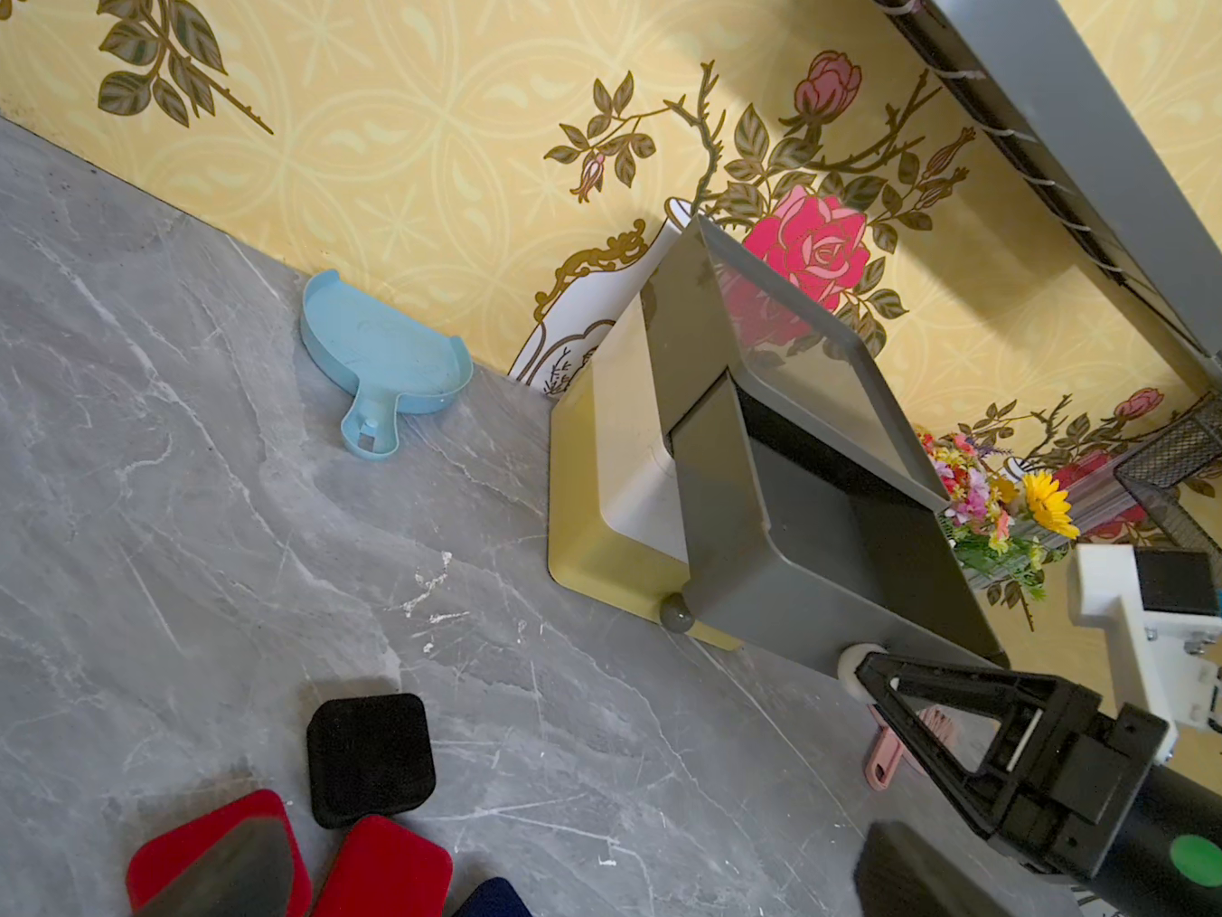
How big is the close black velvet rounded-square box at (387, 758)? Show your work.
Real span ≈ 6.1 cm
Edge pixels: (308, 766), (432, 755)
Apparent span = √((432 - 308)² + (766 - 755)²) = 124 px
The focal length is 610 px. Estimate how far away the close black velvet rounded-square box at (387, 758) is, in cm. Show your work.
Depth = focal length · real span / apparent span = 610 · 6.1 / 124 = 30.0 cm
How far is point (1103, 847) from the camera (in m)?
0.213
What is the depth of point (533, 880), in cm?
34.0
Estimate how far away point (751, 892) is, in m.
0.416
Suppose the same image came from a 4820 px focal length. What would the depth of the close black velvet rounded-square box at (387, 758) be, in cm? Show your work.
Depth = focal length · real span / apparent span = 4820 · 6.1 / 124 = 237.1 cm
